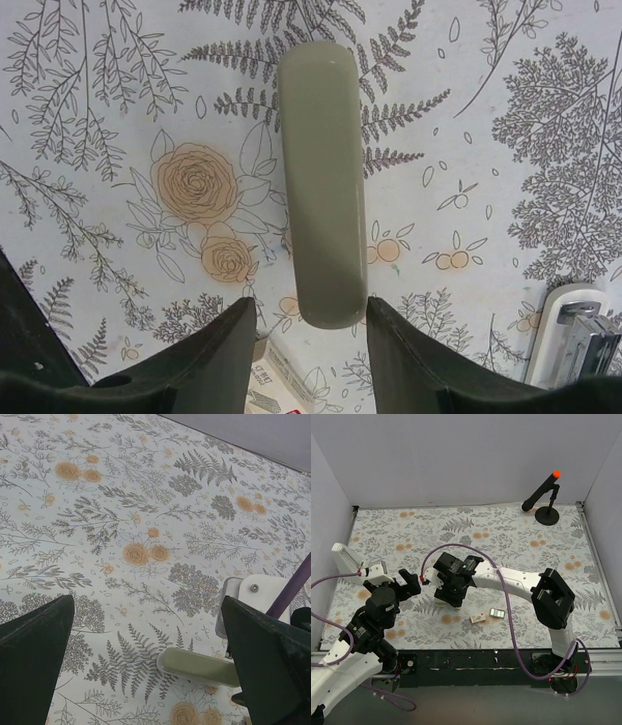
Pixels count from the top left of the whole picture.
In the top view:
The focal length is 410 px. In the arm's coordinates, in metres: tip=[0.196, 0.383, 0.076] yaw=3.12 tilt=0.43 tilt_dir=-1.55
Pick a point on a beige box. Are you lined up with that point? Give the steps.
Beige box: pixel (283, 388)
Spot straight below the gripper: (311, 293)
Error right in the picture ≈ -0.017 m
Error up in the picture ≈ -0.082 m
Picture right, in the arm's axes = (cos(yaw), sin(yaw)) = (cos(3.12), sin(3.12)) = (-1.000, 0.022)
Picture up, in the arm's axes = (-sin(yaw), cos(yaw)) = (-0.022, -1.000)
Move = error right × picture right + error up × picture up = -0.017 × (-1.000, 0.022) + (-0.082) × (-0.022, -1.000) = (0.019, 0.082) m
Target = tip + move = (0.196, 0.383) + (0.019, 0.082) = (0.215, 0.465) m
Distance to move = √(0.019² + 0.082²) = 0.084 m
Lined up (within 0.02 m)? 0.084 ≥ 0.02, so no
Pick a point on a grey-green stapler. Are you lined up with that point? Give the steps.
Grey-green stapler: pixel (319, 155)
Spot straight below the gripper: (311, 293)
Error right in the picture ≈ 0.003 m
Error up in the picture ≈ 0.052 m
Picture right, in the arm's axes = (cos(yaw), sin(yaw)) = (cos(3.12), sin(3.12)) = (-1.000, 0.022)
Picture up, in the arm's axes = (-sin(yaw), cos(yaw)) = (-0.022, -1.000)
Move = error right × picture right + error up × picture up = 0.003 × (-1.000, 0.022) + 0.052 × (-0.022, -1.000) = (-0.004, -0.052) m
Target = tip + move = (0.196, 0.383) + (-0.004, -0.052) = (0.192, 0.331) m
Distance to move = √((-0.004)² + (-0.052)²) = 0.052 m
Lined up (within 0.02 m)? 0.052 ≥ 0.02, so no
